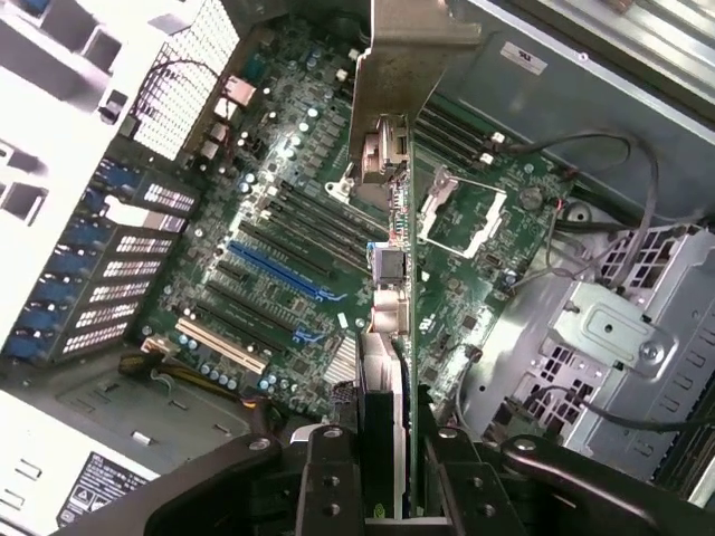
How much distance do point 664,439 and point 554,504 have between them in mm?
306

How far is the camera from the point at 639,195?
37.1 centimetres

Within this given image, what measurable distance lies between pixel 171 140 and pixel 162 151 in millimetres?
12

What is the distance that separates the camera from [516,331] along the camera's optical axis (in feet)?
1.354

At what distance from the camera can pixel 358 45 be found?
0.380 m

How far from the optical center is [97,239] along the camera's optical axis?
28.1 cm

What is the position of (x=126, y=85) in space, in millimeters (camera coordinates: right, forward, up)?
(-127, 241, 104)

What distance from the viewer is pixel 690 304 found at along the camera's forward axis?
321mm

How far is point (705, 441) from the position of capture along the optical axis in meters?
0.317

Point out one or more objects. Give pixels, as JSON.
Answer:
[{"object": "silver bracket", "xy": [397, 66]}]

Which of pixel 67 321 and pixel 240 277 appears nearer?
pixel 67 321

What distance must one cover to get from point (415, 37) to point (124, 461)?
0.886 feet

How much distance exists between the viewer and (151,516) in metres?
0.075

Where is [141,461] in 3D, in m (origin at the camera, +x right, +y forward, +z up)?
(-0.127, 0.257, -0.111)

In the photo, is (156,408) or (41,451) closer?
(41,451)

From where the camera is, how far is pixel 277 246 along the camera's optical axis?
38.3 centimetres

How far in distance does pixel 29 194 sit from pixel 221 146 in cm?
17.5

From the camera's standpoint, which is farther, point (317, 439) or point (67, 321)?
point (67, 321)
